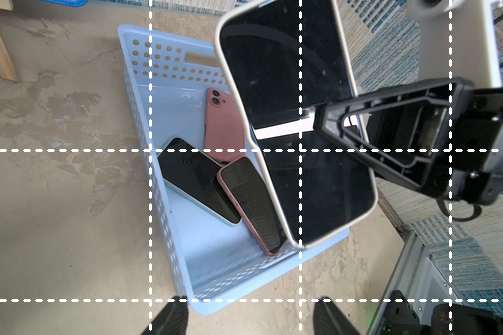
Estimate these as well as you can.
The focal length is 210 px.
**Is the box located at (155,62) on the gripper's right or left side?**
Left

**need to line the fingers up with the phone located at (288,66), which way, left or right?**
Right

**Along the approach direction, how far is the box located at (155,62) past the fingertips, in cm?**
28.7 cm

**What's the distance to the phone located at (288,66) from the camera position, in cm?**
11.8 cm

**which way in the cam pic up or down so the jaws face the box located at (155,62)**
Up

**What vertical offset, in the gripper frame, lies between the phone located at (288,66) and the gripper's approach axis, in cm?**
9.0 cm up

